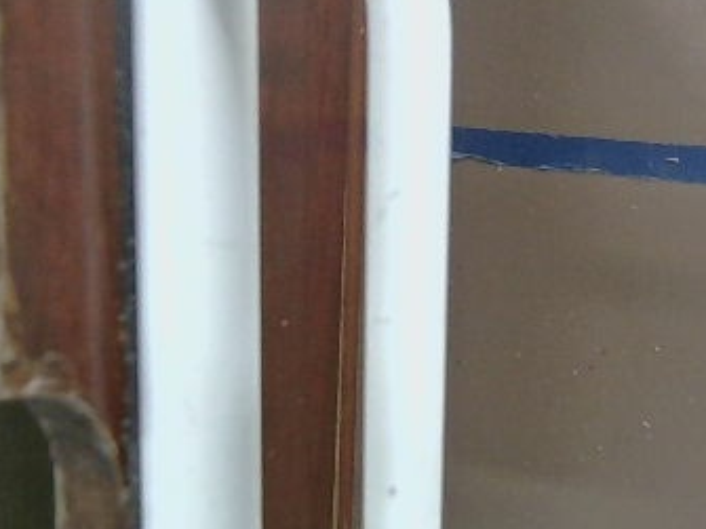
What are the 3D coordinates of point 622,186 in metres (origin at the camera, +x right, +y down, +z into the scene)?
(0.072, -0.021, 0.256)

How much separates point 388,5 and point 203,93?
25 millimetres

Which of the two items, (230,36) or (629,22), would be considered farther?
(629,22)

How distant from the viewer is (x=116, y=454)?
124 millimetres

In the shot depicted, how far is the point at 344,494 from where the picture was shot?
0.267 meters

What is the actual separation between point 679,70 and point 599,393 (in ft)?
0.292

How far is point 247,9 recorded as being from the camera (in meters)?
0.129

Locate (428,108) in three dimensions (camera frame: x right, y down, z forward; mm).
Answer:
(10, -20, 122)

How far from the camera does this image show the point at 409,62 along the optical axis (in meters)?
0.121

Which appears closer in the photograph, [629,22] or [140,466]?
[140,466]

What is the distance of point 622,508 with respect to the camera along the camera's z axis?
26.6cm

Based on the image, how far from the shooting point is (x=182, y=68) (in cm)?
12.0

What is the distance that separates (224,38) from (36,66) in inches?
0.97

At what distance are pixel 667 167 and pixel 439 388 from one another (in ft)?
0.483

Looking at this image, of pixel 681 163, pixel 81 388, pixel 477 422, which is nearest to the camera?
pixel 81 388

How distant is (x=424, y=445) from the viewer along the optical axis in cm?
12.7

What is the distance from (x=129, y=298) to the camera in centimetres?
12.2

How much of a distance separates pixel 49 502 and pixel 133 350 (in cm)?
7.3

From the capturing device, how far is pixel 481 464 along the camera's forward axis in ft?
0.927

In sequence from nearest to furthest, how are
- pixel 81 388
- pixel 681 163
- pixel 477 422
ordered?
pixel 81 388, pixel 681 163, pixel 477 422

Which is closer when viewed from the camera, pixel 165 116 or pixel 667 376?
pixel 165 116

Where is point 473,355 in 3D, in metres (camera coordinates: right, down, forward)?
(0.035, 0.026, 0.280)
